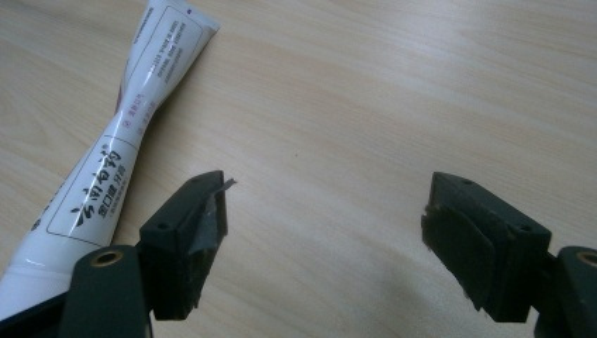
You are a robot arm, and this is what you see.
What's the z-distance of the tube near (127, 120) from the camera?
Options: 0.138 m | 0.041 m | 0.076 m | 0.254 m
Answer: 0.138 m
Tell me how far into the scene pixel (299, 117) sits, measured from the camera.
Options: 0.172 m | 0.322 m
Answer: 0.172 m
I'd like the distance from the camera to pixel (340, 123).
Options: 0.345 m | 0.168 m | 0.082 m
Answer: 0.168 m
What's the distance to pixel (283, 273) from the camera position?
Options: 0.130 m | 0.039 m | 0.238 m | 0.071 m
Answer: 0.130 m
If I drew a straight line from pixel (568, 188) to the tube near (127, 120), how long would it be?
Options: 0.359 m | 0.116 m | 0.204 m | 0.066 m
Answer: 0.204 m
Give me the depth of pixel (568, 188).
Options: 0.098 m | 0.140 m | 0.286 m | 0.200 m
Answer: 0.140 m
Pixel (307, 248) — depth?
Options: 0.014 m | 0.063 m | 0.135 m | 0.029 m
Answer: 0.135 m
